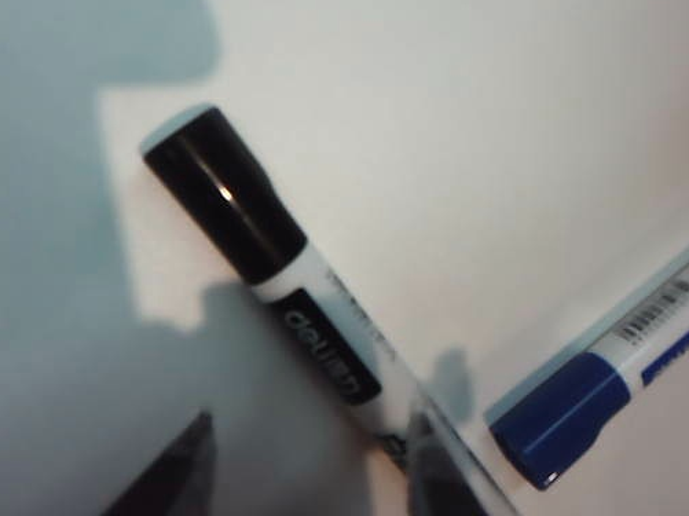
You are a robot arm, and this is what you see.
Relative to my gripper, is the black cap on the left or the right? left
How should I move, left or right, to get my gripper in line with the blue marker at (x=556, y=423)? right
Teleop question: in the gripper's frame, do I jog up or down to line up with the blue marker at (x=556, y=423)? down
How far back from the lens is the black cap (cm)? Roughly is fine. 11 centimeters
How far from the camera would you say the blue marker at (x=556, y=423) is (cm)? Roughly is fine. 14 centimeters
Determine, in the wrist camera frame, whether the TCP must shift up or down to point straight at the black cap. up
